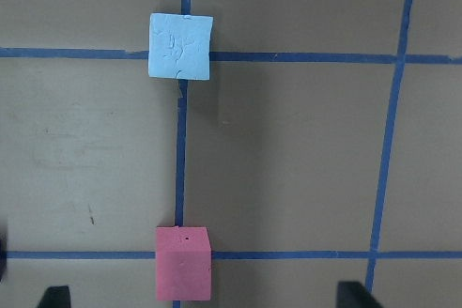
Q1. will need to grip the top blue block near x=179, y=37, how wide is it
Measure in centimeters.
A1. 5.6 centimeters

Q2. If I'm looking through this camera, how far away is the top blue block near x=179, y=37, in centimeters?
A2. 41.2 centimeters

